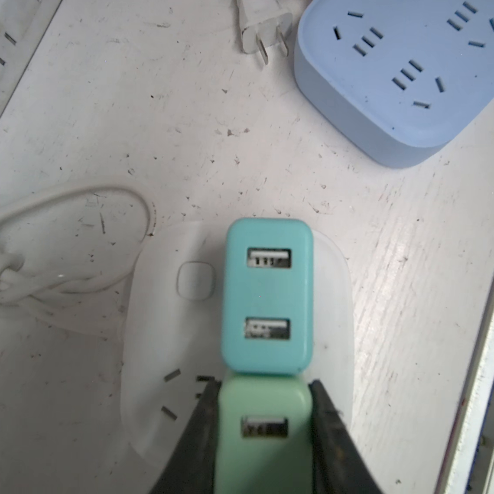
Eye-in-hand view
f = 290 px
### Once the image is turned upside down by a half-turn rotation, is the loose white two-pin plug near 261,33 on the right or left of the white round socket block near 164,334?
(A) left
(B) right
A

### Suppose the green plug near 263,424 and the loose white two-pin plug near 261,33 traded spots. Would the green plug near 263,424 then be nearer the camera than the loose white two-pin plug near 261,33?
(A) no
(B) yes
A

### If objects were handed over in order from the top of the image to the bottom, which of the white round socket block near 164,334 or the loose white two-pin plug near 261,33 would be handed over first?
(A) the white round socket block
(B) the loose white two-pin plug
B

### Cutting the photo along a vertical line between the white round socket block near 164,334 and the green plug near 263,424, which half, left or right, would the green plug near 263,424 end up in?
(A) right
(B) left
A

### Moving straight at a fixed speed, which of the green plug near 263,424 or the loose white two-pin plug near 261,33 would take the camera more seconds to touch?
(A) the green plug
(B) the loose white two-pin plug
B

